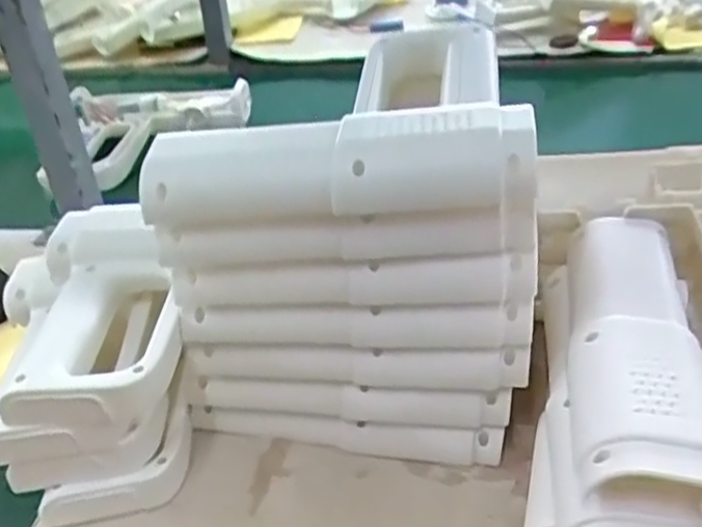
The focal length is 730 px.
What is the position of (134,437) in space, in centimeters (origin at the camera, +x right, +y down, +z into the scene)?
(-12.9, 10.4, 43.8)

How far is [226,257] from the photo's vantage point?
1.317 ft

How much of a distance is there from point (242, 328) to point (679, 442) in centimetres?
23.9

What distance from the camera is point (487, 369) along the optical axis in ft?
1.40

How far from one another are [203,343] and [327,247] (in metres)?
0.11

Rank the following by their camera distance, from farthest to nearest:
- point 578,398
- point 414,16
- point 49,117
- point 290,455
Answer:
point 414,16 → point 49,117 → point 290,455 → point 578,398

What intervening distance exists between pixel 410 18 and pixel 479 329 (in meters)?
0.77

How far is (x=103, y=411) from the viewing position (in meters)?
0.39

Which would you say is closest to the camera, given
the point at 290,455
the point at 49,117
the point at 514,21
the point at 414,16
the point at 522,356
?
the point at 522,356

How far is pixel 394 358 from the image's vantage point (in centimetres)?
42.9

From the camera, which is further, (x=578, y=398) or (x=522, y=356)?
(x=522, y=356)

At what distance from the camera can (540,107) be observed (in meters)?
1.01

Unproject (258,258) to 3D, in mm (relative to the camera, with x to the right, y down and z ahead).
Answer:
(-51, -3, 400)

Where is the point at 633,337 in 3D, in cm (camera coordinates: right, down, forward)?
(14.4, 3.8, 37.3)

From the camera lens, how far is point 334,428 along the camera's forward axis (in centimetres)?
46.7

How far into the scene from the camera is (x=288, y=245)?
392 millimetres

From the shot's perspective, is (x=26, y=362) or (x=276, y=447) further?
(x=276, y=447)

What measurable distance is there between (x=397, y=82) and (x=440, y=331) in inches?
6.74

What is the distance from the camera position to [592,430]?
341 millimetres

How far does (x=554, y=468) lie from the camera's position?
375mm

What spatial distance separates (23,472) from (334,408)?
0.18 m

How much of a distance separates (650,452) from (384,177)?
17.4 centimetres
